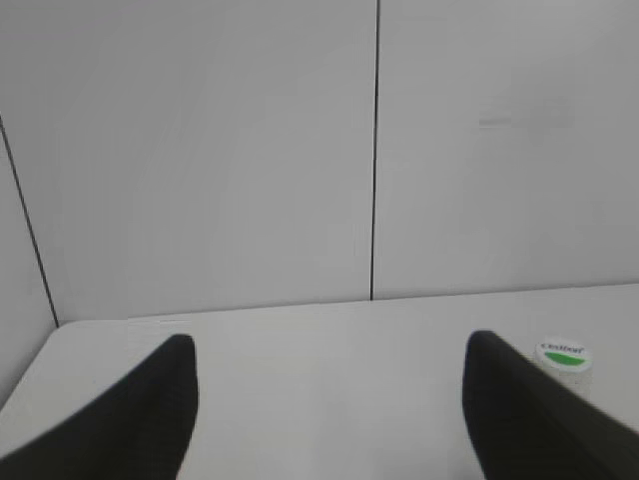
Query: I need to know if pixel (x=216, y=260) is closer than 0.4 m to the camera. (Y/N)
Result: N
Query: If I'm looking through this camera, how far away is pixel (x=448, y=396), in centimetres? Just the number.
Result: 48.3
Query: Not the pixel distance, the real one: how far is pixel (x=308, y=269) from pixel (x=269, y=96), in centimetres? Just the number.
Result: 22.8
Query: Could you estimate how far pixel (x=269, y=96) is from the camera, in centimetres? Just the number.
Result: 54.3
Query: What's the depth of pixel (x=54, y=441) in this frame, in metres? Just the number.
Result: 0.073
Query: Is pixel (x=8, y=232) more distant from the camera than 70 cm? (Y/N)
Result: N
